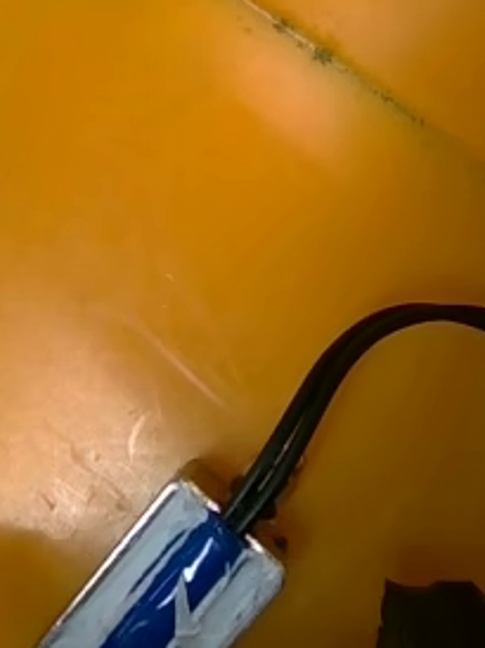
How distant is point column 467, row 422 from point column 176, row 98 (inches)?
~2.1 inches.
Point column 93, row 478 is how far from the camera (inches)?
~4.7 inches.
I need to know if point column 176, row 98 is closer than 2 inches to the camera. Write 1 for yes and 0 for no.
0
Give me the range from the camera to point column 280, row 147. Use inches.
~4.6 inches.
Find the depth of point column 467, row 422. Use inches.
~4.6 inches.
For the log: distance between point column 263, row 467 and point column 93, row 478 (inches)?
~0.9 inches.
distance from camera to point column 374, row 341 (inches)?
~4.6 inches.
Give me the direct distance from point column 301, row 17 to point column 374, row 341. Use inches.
~1.6 inches.
